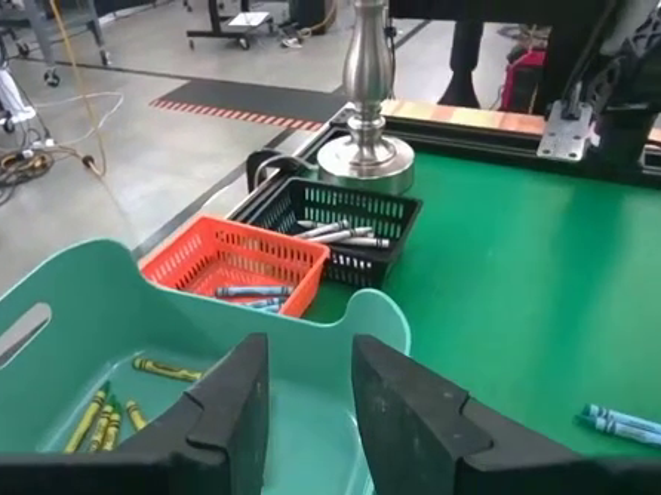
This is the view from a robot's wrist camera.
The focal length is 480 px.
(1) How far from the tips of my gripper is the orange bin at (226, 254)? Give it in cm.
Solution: 41.2 cm
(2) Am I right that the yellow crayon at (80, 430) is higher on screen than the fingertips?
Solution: No
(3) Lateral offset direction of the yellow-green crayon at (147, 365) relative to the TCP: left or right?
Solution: Left
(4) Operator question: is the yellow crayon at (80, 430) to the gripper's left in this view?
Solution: Yes
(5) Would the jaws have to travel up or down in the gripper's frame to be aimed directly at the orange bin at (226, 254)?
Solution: Down
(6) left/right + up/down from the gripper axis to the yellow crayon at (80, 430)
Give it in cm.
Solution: 15.7 cm left, 18.9 cm down
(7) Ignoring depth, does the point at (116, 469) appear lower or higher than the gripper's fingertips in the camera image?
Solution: Lower
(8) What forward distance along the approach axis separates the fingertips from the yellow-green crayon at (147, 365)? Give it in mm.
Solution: 272 mm
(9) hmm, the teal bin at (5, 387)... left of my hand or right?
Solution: Left
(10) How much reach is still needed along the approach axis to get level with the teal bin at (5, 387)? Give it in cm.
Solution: 19.4 cm
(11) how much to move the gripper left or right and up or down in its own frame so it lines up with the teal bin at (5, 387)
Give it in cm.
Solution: 19.8 cm left, 13.9 cm down
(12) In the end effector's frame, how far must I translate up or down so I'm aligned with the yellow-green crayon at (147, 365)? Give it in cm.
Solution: 16.7 cm down
